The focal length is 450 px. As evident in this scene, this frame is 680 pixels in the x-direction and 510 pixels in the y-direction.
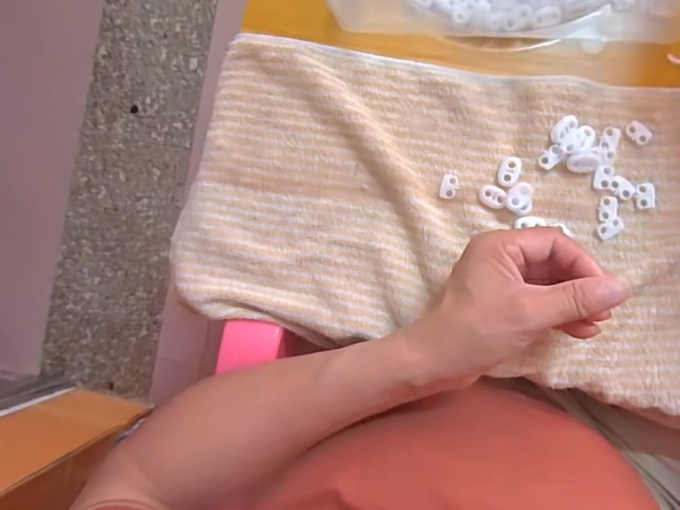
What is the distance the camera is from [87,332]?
2.982ft

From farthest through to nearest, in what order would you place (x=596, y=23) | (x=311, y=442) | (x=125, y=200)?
(x=125, y=200) → (x=596, y=23) → (x=311, y=442)

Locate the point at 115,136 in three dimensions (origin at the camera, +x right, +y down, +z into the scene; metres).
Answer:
(-0.468, -0.246, 0.935)

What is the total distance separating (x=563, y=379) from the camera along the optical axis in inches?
13.07

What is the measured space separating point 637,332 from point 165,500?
346mm

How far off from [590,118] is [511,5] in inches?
4.06

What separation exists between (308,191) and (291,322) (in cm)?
10.6

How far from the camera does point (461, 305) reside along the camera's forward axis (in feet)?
0.883

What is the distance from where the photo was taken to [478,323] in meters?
0.259

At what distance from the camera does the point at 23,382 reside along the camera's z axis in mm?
872

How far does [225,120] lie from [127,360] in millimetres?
706

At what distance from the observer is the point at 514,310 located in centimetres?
25.2

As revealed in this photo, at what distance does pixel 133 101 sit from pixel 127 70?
0.226ft

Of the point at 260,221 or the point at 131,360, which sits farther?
the point at 131,360

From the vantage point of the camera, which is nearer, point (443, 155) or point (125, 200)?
point (443, 155)

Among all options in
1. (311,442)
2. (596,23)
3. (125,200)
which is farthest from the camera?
(125,200)

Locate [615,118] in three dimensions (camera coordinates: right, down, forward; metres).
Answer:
(0.206, -0.102, 0.335)

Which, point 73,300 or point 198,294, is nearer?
point 198,294

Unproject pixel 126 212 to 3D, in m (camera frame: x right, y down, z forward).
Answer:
(-0.436, -0.086, 0.914)

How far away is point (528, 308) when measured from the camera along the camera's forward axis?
0.251m

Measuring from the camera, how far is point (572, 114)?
0.338 metres

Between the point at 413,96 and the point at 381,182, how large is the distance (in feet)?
0.242

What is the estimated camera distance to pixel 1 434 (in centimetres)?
64.7
